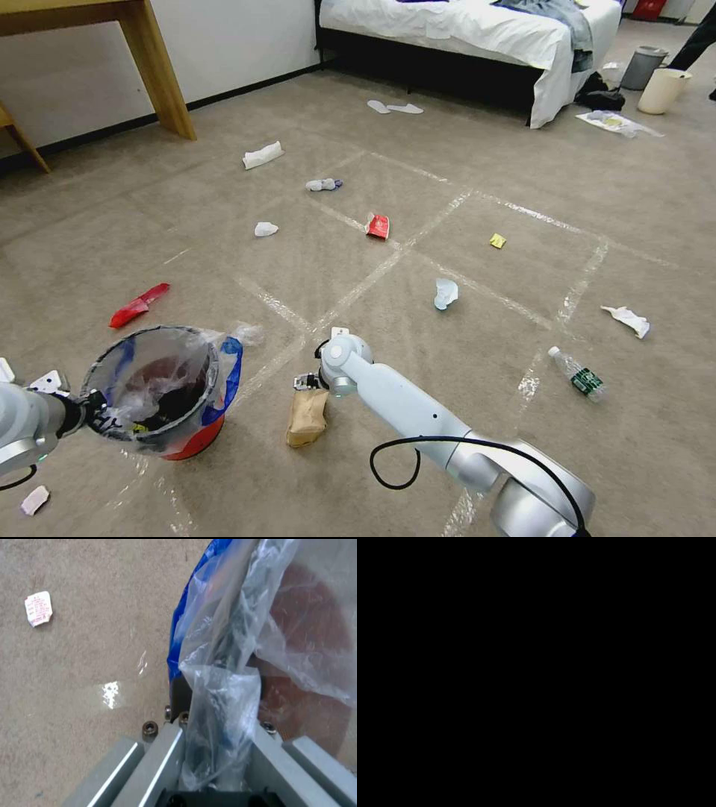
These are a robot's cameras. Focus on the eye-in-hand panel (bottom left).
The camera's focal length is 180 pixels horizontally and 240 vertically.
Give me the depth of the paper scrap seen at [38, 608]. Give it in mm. Looks like 357 mm.
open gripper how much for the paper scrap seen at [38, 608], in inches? Best guess: 1.9 in.
